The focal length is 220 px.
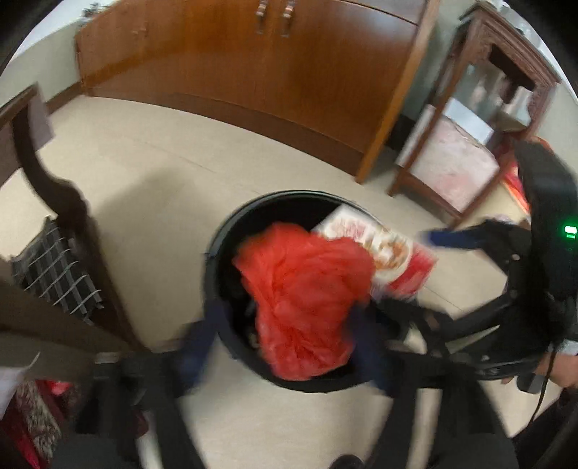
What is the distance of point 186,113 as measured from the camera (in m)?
0.849

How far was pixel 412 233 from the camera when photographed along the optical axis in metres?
0.636

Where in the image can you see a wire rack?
(58,267)

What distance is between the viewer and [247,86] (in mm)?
620

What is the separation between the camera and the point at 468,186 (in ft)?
1.674

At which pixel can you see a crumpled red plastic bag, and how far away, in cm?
[303,307], 11.3 cm

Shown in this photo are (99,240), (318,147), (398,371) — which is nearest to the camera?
(398,371)

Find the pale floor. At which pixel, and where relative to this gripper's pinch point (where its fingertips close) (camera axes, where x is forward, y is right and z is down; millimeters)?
(152,173), offset (486, -433, -276)

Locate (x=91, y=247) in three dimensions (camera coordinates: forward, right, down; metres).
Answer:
(0.360, -0.429, 0.004)

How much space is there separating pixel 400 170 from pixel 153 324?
812 millimetres

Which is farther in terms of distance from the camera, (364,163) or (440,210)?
(440,210)

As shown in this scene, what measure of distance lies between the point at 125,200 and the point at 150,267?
0.271m

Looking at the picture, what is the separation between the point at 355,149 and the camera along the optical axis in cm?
63.3

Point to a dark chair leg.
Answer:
[65,202]

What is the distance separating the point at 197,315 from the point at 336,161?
636 millimetres

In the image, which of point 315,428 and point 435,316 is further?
point 315,428

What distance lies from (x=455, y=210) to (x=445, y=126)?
11.96 inches

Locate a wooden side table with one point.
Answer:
[470,144]

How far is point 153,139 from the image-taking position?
0.722m

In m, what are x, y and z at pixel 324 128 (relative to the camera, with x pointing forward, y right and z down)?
(0.632, 0.134, -0.377)

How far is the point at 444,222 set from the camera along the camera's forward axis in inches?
27.88

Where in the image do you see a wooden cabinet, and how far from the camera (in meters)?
(271,72), 0.545 meters

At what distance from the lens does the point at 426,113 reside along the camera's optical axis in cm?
46.0
